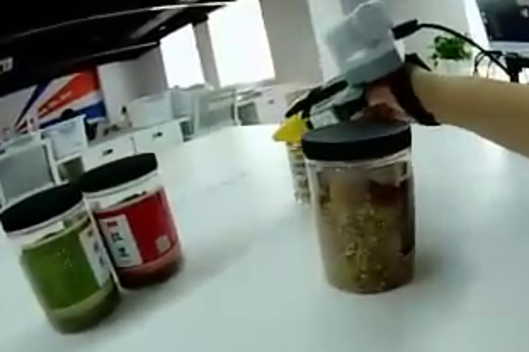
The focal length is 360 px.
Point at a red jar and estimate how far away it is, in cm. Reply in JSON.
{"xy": [125, 194], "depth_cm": 31.6}
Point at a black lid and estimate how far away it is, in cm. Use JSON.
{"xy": [356, 140], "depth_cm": 22.7}
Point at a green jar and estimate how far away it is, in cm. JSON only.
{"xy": [53, 233], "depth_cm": 26.3}
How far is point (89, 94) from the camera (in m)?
6.243
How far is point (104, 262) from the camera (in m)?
0.314
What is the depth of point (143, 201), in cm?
32.9
